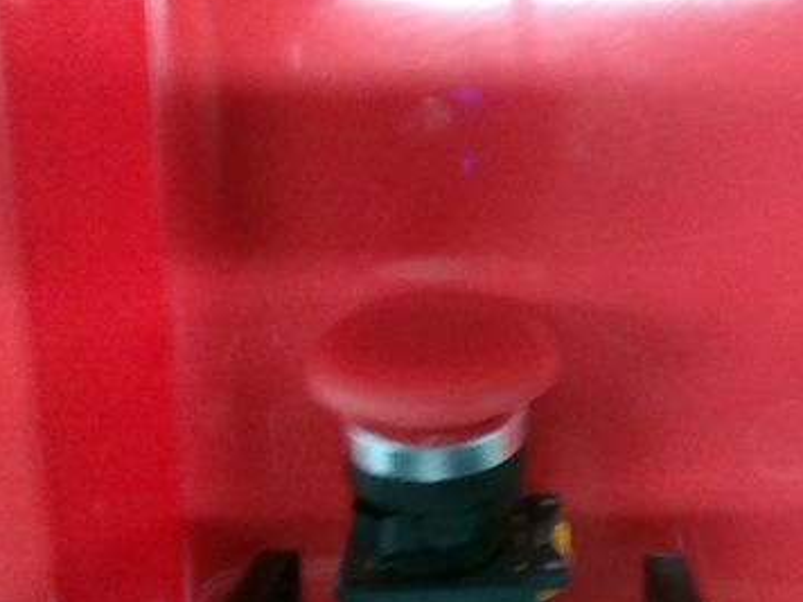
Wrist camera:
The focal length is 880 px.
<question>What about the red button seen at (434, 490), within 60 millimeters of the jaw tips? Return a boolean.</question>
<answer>true</answer>
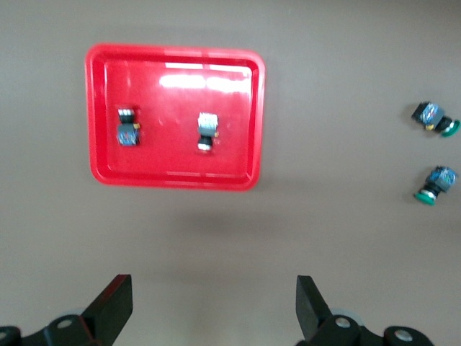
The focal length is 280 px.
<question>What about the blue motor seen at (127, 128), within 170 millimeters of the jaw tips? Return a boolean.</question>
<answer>false</answer>
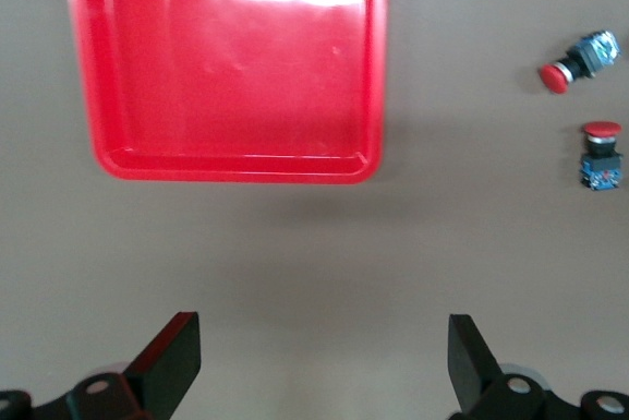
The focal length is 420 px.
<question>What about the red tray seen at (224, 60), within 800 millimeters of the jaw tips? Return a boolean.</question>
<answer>true</answer>
